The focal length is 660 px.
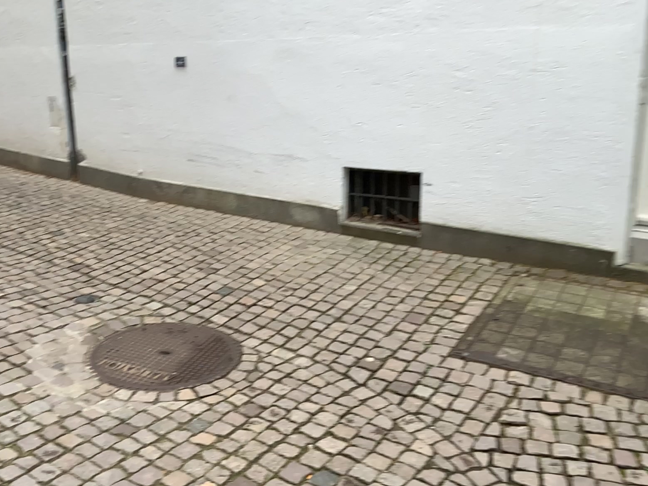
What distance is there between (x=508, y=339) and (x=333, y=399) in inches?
40.2

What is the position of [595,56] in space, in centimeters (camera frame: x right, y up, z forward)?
(154, 106, 381)

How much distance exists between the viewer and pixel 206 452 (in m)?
2.45

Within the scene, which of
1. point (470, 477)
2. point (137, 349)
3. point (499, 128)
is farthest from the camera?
point (499, 128)

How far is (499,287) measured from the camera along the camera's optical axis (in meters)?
3.97

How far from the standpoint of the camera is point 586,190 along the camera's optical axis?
401cm

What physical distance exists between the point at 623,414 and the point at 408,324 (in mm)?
1144

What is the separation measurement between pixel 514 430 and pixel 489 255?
1.86 metres

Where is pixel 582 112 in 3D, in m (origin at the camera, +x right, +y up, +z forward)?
(1.51, 0.76, 3.91)

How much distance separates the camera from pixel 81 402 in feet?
8.98

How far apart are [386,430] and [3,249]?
10.2ft

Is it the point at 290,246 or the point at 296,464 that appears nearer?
the point at 296,464

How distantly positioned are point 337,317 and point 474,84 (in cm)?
174

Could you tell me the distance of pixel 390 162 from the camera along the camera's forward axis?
181 inches

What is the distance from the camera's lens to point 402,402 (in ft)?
9.42

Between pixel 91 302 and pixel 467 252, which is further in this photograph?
pixel 467 252

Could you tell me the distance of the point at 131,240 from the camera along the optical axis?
4.81 meters

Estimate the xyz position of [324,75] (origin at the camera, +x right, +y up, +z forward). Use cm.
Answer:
(0, 120, 471)

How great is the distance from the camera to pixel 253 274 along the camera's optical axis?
4.25 meters

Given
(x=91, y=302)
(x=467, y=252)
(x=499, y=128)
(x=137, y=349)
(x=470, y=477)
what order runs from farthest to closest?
(x=467, y=252) → (x=499, y=128) → (x=91, y=302) → (x=137, y=349) → (x=470, y=477)

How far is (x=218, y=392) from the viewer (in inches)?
114

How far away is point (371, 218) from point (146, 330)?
206 centimetres

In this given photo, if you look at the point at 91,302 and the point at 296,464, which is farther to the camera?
the point at 91,302
